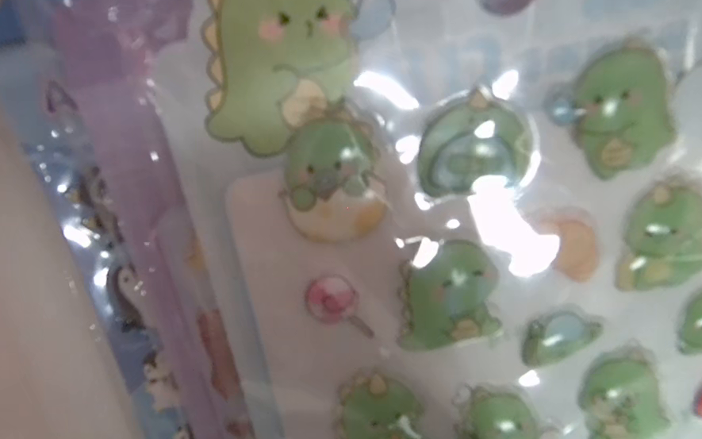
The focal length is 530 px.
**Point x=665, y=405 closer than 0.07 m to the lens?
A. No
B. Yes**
A. No

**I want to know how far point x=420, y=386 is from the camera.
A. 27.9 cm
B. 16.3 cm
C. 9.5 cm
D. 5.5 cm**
C. 9.5 cm

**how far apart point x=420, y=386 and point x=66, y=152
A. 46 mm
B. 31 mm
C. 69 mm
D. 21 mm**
C. 69 mm

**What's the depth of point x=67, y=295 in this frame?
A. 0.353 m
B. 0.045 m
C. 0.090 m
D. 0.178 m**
C. 0.090 m

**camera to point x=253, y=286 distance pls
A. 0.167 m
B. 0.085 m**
B. 0.085 m

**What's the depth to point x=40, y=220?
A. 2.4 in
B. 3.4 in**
B. 3.4 in

